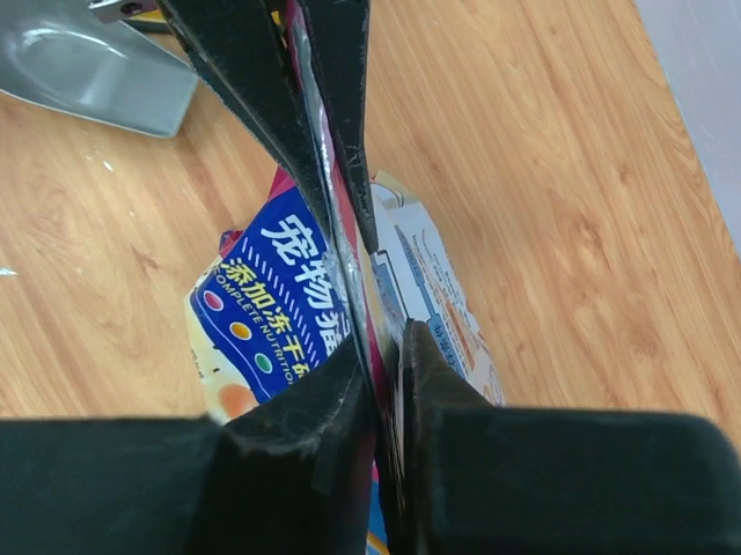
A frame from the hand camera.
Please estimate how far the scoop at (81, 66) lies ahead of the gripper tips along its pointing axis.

~258 millimetres

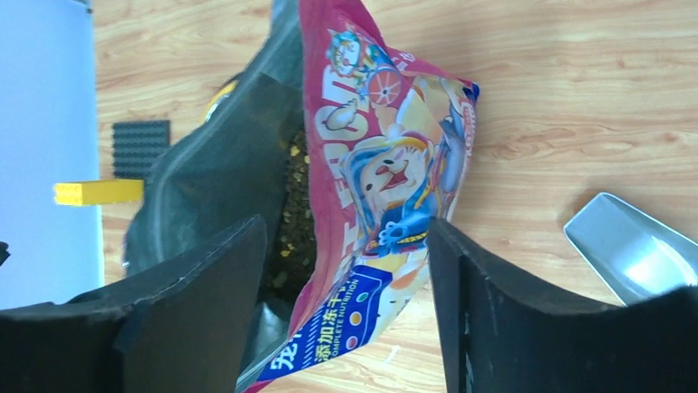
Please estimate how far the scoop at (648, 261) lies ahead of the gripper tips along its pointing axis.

~96 millimetres

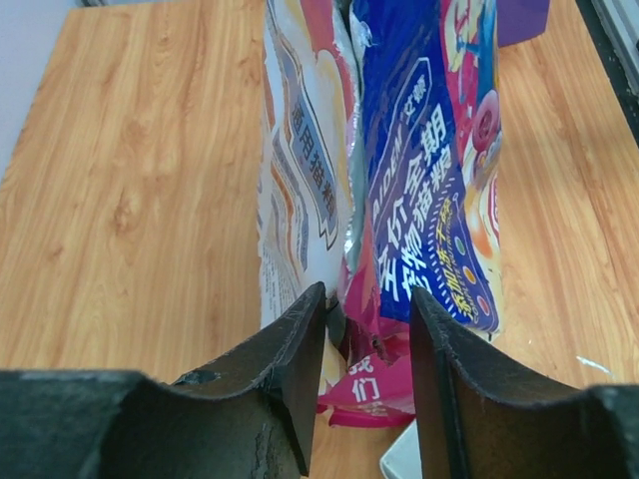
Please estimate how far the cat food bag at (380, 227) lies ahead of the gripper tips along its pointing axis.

~12 millimetres

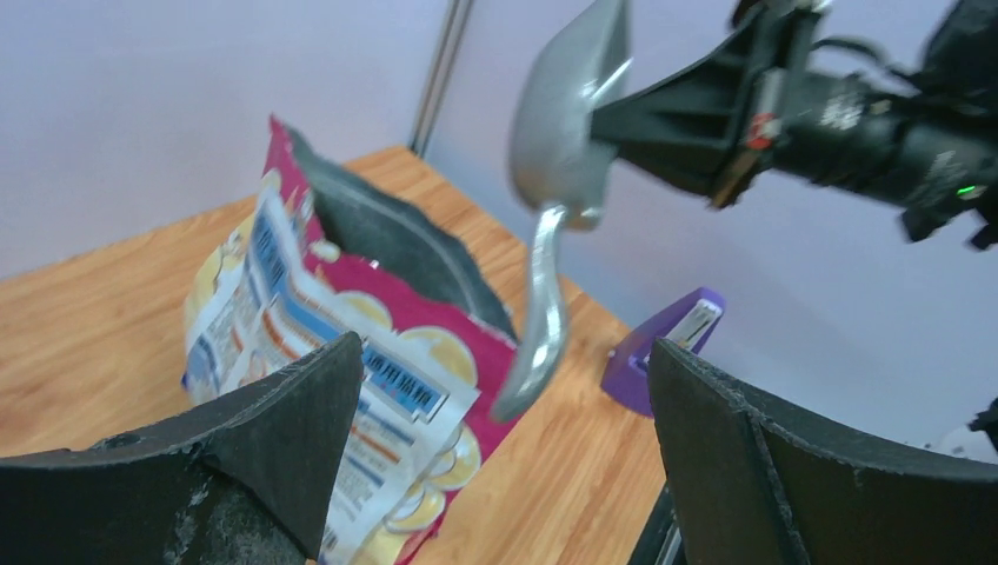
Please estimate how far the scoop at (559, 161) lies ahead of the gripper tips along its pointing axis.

~93 millimetres

